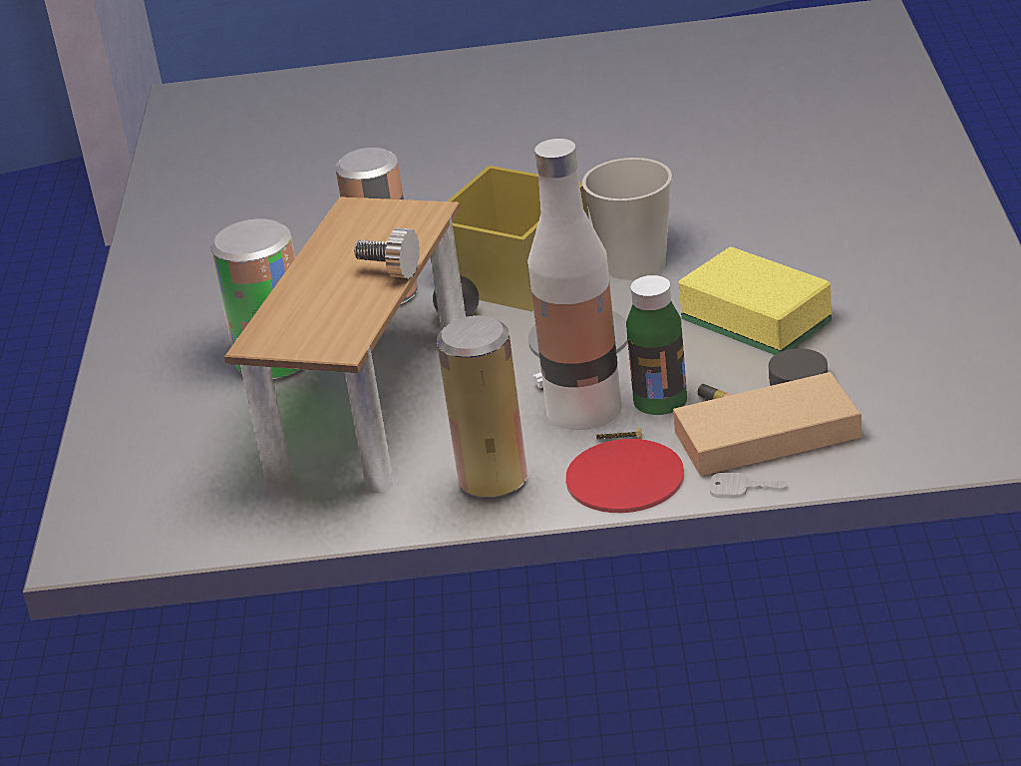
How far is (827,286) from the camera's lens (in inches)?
67.64

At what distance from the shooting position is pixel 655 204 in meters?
1.788

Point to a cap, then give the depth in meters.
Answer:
(796, 365), 1.664 meters

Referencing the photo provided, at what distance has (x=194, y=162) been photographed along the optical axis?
6.959 feet

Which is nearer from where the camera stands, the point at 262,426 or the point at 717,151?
the point at 262,426

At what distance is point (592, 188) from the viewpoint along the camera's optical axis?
1830 millimetres

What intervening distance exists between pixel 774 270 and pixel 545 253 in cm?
25.5

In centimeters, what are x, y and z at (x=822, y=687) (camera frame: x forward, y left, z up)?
(272.6, -40.2, -39.3)

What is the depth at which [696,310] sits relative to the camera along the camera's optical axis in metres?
1.749

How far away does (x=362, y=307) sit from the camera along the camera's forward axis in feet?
5.233

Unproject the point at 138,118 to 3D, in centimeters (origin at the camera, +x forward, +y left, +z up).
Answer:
(397.0, 70.0, 49.7)

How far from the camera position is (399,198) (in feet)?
5.879

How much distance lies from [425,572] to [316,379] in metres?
0.260

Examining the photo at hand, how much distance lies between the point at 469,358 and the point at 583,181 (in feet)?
1.149

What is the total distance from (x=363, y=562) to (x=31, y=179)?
2.862 meters

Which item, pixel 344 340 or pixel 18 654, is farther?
pixel 18 654

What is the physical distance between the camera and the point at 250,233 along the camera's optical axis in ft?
5.647

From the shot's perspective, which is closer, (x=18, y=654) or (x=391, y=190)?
(x=391, y=190)

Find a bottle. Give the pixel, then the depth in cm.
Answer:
[571,299], 158.5 cm
